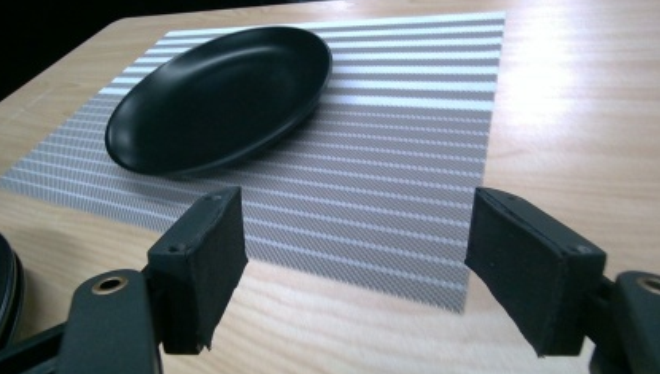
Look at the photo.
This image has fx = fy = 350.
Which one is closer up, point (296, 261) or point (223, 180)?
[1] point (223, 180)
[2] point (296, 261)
2
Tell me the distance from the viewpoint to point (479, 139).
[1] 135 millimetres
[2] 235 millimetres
2
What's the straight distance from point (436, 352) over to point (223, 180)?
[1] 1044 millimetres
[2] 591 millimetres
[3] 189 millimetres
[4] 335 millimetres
3
